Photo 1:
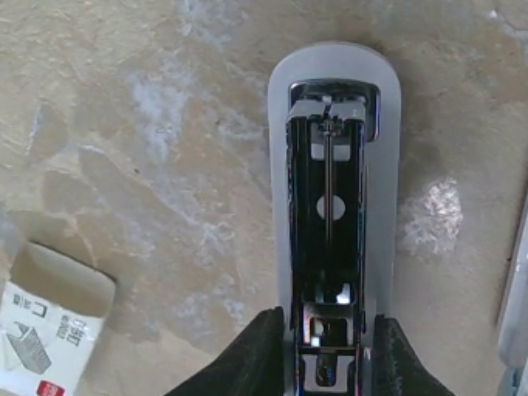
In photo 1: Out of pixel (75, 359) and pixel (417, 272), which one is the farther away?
pixel (75, 359)
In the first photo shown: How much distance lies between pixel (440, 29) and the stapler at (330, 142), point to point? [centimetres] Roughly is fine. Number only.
4
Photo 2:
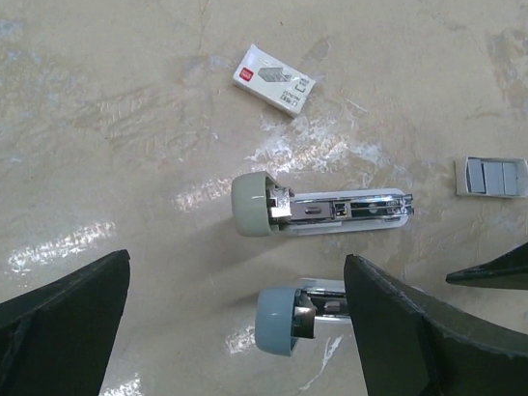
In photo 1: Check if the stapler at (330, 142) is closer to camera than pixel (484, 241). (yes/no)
Yes.
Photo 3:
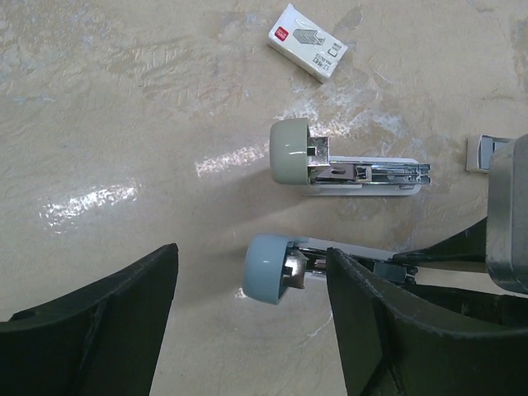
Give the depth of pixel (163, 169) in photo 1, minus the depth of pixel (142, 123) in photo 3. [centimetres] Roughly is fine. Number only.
-5
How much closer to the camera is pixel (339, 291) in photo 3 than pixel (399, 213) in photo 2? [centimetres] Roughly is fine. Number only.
14
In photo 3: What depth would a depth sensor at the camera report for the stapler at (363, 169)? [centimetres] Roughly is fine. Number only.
23
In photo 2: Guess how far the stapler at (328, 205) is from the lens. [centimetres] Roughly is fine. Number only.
24
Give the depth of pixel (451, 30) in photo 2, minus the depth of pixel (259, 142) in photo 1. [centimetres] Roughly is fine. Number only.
16
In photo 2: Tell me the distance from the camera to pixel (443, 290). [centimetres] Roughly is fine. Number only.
29
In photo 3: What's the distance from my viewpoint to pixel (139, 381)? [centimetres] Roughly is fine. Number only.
10
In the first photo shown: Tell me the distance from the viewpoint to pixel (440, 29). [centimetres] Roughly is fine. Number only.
14
